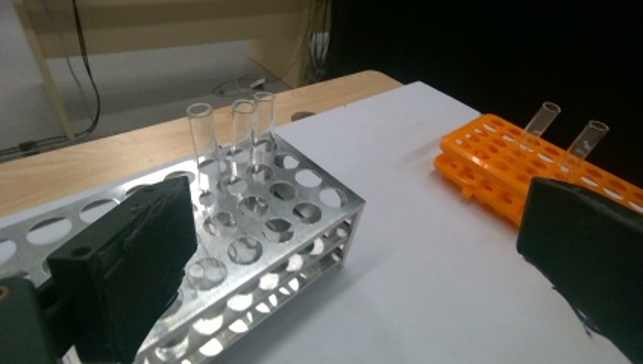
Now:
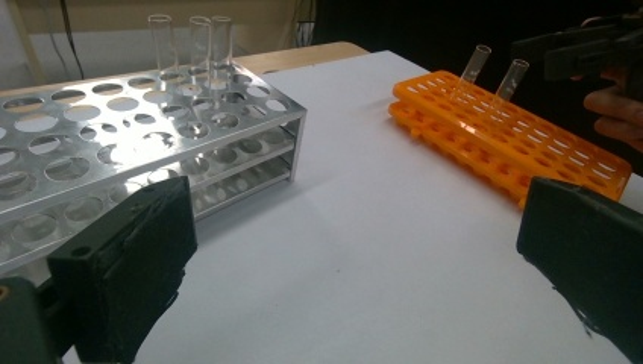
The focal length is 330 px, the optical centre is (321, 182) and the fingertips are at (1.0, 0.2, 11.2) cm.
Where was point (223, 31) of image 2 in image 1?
[266, 108]
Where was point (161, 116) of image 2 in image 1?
[208, 230]
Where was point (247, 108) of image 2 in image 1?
[300, 207]
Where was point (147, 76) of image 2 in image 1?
[187, 168]
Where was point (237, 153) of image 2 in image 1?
[289, 259]
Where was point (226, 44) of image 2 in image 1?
[267, 119]
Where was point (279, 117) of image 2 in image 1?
[338, 217]
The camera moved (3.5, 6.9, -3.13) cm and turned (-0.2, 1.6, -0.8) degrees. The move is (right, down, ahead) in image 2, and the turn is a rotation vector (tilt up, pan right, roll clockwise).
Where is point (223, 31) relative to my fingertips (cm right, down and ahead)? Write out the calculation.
Same point in image 1: (266, 108)
Lens distortion: small
With the camera's turn undone = (266, 108) rotated by (0.2, -1.6, 0.8) degrees = (257, 106)
Parallax in y = 106 - 31 = 75 px
Pixels from centre = 106 - 182 = -76 px
Depth = (focal length * move down - pixels from centre * move ahead) / parallax = (330 * 6.9 - (-76) * (-3.13)) / 75 = (2277 - 237.88) / 75 = 2039.12 / 75 = 27.2 cm
Right of the camera = (x - centre x) * depth / focal length = (223 - 321) * 27.2 / 330 = -8.1 cm
Down from the camera = (y - centre y) * depth / focal length = (31 - 182) * 27.2 / 330 = -12.4 cm
Offset = (right, down, depth) - fingertips = (-8.1, -12.4, 27.2) - (1.0, 0.2, 11.2) = (-9.1, -12.6, 16.0) cm
Between the fingers? no
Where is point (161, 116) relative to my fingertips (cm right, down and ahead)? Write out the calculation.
Same point in image 1: (208, 230)
Lens distortion: small
With the camera's turn undone = (208, 230) rotated by (0.2, -1.6, 0.8) degrees = (197, 228)
Parallax in y = 228 - 116 = 112 px
Pixels from centre = 228 - 182 = 46 px
Depth = (focal length * move down - pixels from centre * move ahead) / parallax = (330 * 6.9 - 46 * (-3.13)) / 112 = (2277 - (-143.98)) / 112 = 2420.98 / 112 = 21.6 cm
Right of the camera = (x - centre x) * depth / focal length = (161 - 321) * 21.6 / 330 = -10.5 cm
Down from the camera = (y - centre y) * depth / focal length = (116 - 182) * 21.6 / 330 = -4.3 cm
Offset = (right, down, depth) - fingertips = (-10.5, -4.3, 21.6) - (1.0, 0.2, 11.2) = (-11.5, -4.5, 10.4) cm
Between the fingers? no
